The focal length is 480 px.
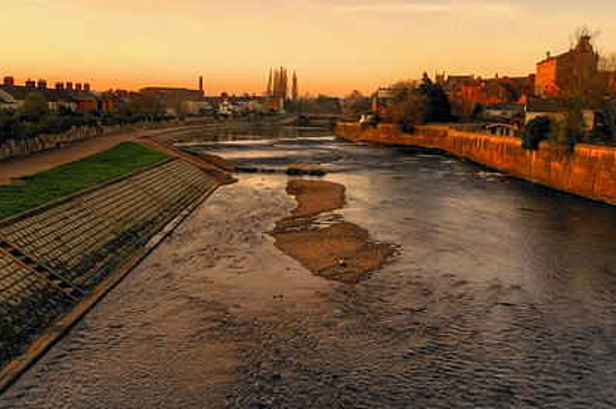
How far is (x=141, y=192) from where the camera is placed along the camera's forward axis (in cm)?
3067

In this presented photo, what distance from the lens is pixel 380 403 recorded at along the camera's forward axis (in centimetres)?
1081

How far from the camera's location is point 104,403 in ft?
34.5

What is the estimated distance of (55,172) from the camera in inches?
1228

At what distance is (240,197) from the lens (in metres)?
37.9

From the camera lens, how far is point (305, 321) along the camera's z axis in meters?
14.8

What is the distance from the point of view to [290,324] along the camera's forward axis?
14593mm

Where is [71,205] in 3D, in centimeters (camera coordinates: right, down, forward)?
(-1083, 1, 2183)

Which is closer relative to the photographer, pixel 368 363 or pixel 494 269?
pixel 368 363

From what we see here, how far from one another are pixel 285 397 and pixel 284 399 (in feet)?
0.23

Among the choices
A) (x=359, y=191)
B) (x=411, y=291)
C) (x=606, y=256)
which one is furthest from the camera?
(x=359, y=191)

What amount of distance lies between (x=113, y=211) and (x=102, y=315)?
1081cm

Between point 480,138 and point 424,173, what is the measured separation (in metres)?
13.0

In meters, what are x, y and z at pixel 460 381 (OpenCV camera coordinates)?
(3.58, 4.16, 11.75)

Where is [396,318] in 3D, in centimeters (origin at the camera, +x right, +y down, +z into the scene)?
(272, 348, 1521)

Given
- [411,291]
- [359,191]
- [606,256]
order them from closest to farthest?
[411,291] < [606,256] < [359,191]

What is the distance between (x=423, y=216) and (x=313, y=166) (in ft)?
93.6

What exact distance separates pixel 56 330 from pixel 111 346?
6.25 feet

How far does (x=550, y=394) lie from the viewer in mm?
11315

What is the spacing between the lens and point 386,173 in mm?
53862

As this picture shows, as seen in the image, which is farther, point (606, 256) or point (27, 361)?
point (606, 256)

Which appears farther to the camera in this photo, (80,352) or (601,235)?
(601,235)

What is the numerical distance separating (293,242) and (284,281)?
19.1 feet
